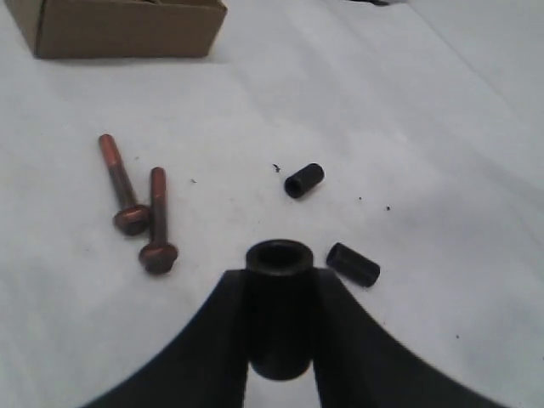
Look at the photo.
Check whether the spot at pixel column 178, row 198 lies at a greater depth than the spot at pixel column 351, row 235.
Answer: No
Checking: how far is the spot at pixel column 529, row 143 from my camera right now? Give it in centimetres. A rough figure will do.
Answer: 62
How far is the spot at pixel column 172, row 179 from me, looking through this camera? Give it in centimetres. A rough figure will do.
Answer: 27
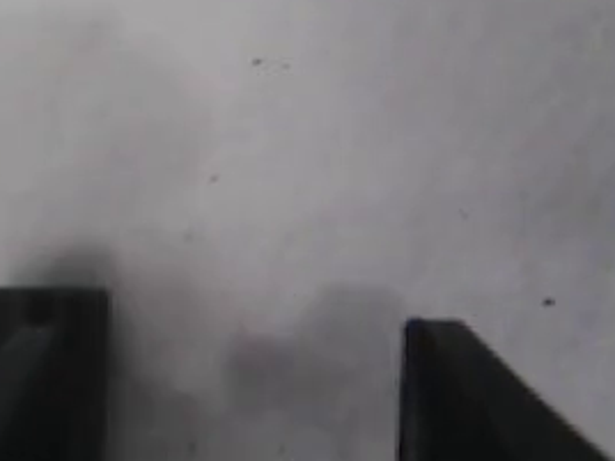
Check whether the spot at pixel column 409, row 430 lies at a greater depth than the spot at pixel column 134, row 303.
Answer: No
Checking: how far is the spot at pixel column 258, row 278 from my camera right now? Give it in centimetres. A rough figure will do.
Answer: 15
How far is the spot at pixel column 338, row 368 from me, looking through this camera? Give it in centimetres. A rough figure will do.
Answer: 15
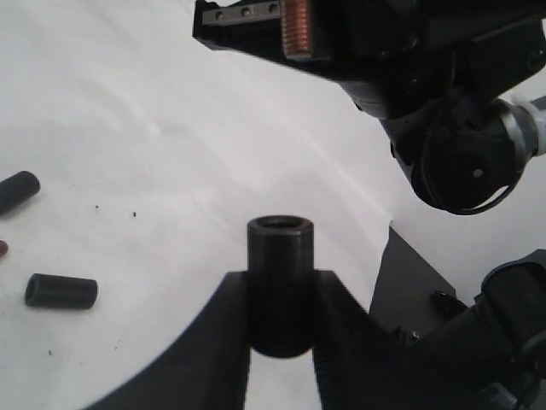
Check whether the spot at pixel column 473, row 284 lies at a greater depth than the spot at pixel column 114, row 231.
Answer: Yes
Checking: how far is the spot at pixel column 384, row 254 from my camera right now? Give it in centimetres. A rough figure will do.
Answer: 62
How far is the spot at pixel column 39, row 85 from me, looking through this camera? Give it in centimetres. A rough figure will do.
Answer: 37
